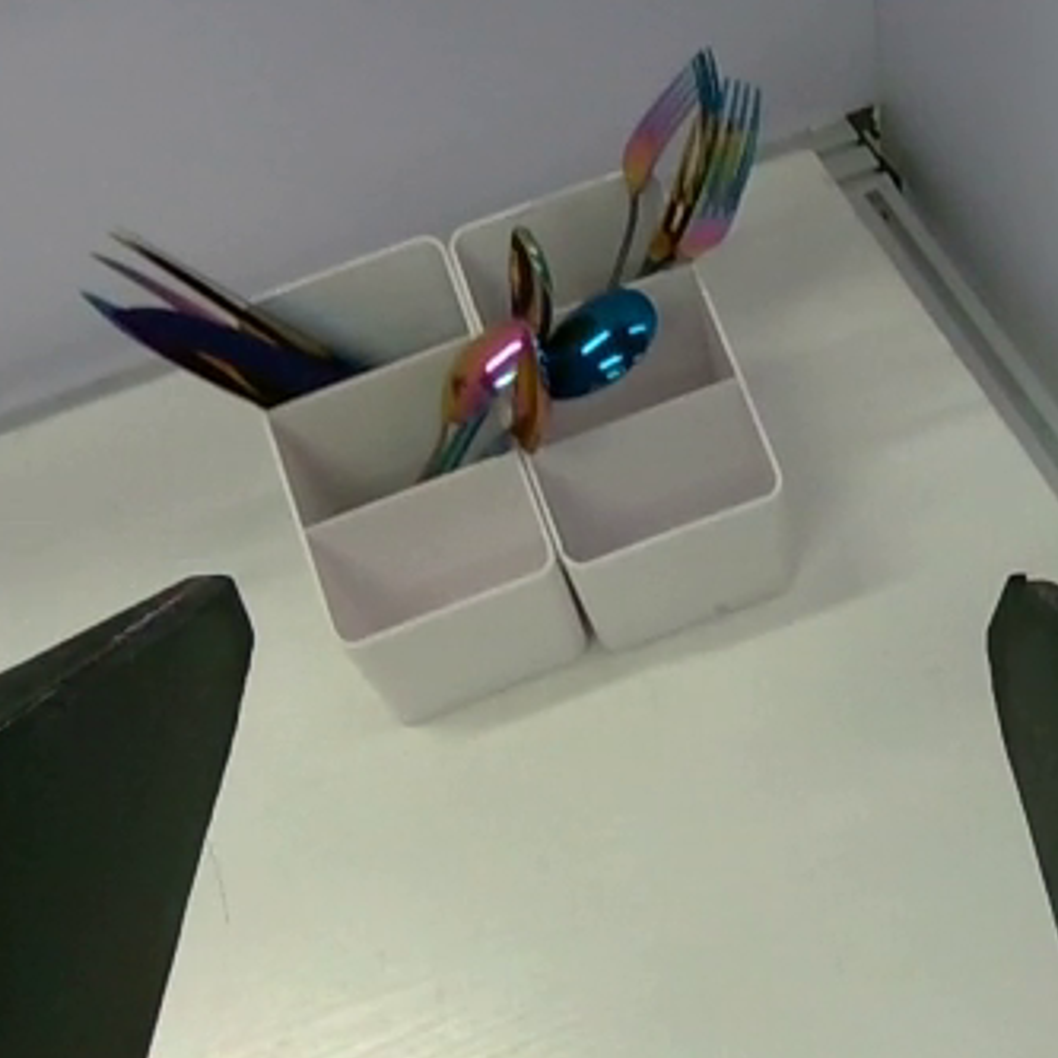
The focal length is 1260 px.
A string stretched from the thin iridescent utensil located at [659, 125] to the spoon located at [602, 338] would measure 102 millimetres.
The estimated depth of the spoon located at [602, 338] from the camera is 483 millimetres.
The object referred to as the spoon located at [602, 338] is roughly 49 millimetres long.
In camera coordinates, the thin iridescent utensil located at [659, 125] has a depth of 521 millimetres.
